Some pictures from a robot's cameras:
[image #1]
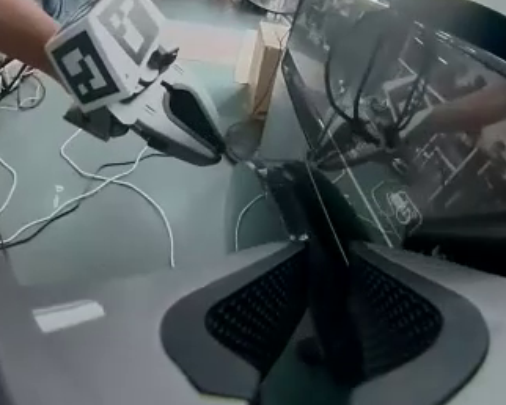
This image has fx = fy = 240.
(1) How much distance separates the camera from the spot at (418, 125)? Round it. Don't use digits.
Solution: nine centimetres
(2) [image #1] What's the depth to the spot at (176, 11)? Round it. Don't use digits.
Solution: two hundred forty-two centimetres
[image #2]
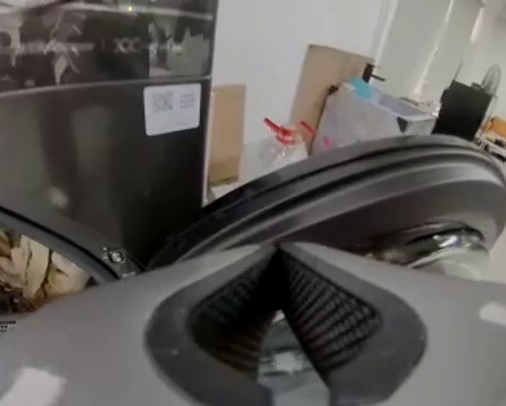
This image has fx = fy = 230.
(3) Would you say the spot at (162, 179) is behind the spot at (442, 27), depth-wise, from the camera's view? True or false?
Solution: false
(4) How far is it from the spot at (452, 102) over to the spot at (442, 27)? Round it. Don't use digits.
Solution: one hundred twenty centimetres
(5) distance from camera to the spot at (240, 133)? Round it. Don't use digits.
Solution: one hundred one centimetres
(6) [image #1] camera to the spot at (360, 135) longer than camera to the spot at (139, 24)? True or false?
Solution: false
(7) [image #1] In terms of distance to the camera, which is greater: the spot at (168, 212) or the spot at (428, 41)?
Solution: the spot at (168, 212)
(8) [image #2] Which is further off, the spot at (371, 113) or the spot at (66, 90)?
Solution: the spot at (371, 113)
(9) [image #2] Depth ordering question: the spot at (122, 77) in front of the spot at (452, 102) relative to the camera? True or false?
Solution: true
